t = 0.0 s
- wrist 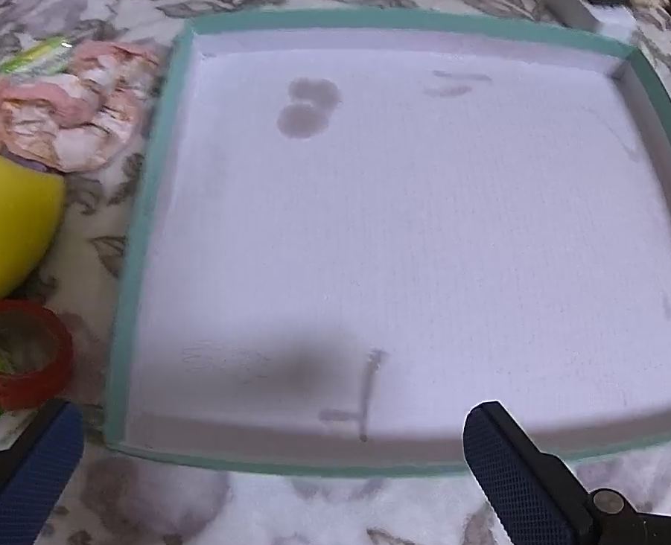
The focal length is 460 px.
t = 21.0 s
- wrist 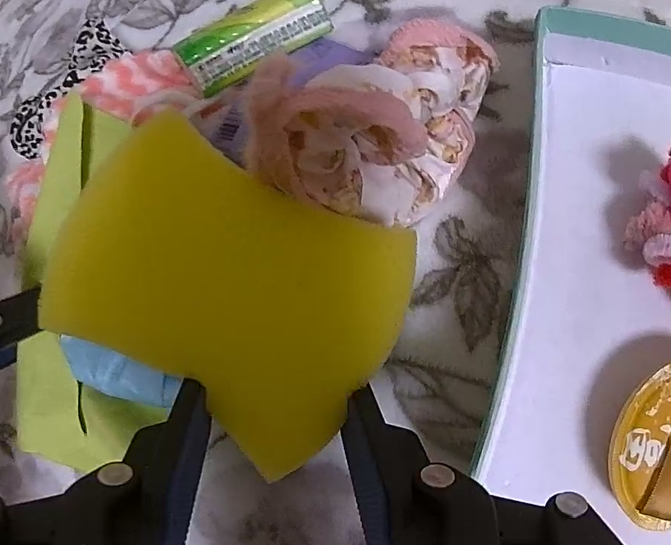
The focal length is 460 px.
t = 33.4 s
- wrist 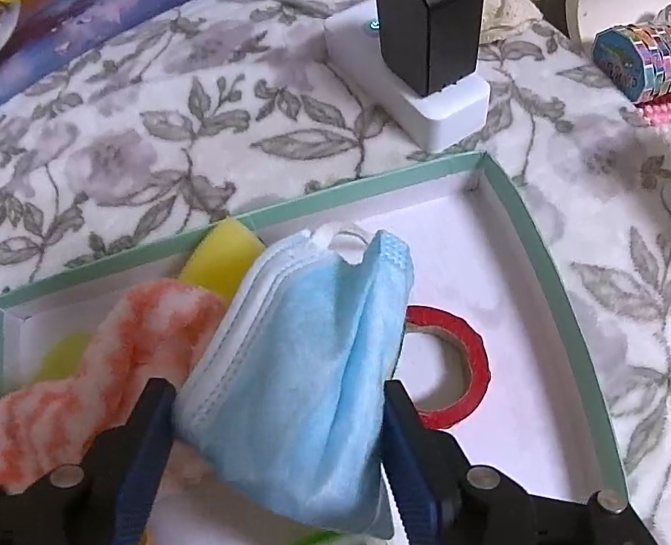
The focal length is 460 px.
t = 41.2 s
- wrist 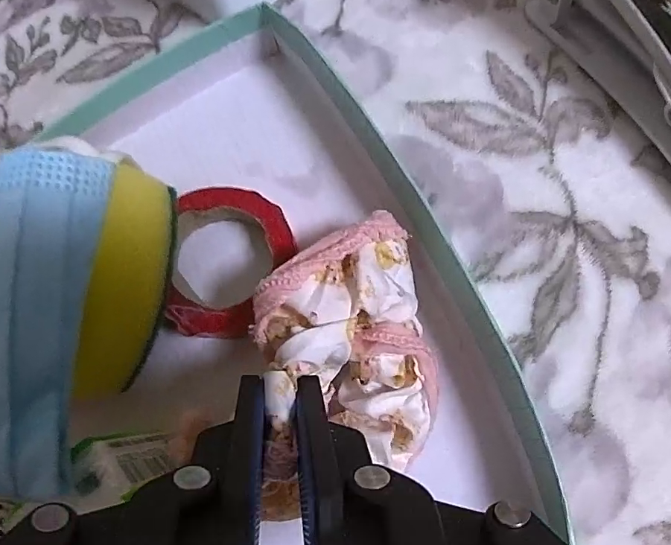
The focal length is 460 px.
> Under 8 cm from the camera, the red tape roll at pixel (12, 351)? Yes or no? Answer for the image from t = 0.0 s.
no
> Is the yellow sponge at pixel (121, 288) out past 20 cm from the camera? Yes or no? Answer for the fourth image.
no
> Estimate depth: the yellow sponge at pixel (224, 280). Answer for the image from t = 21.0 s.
The yellow sponge at pixel (224, 280) sits 11.3 cm from the camera.
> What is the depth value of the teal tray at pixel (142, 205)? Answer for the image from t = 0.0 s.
The teal tray at pixel (142, 205) has a depth from the camera of 18.5 cm.
